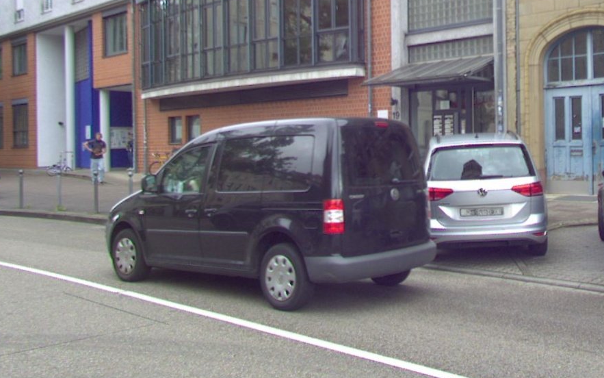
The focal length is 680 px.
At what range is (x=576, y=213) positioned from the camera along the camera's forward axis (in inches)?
472

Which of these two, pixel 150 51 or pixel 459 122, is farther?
pixel 150 51

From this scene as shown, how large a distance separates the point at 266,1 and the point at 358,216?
16.1 metres

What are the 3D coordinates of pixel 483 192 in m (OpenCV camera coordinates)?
(2.25, 0.06, 8.26)

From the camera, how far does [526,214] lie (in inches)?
323

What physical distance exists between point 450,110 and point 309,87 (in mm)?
5315

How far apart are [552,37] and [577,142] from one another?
238 centimetres

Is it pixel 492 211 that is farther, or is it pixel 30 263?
pixel 30 263

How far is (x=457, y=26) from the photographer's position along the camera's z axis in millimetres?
16833

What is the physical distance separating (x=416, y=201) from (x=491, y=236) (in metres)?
2.55

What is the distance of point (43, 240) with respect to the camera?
525 inches

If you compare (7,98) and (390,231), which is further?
(7,98)

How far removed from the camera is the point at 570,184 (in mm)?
14636

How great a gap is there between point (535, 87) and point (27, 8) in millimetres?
30757

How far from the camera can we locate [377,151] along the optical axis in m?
5.85

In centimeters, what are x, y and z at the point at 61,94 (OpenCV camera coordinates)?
(-1241, -493, 3834)

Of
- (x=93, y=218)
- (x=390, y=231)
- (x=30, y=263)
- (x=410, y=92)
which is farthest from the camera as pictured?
(x=410, y=92)

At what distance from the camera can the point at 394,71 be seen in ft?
59.7

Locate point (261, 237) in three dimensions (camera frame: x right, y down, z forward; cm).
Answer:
(-36, 45, 675)

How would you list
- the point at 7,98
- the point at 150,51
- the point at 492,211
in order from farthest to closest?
the point at 7,98 > the point at 150,51 > the point at 492,211

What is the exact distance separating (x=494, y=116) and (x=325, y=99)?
6.19 metres

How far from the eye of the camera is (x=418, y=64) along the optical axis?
1798 centimetres

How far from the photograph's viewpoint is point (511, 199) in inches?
322
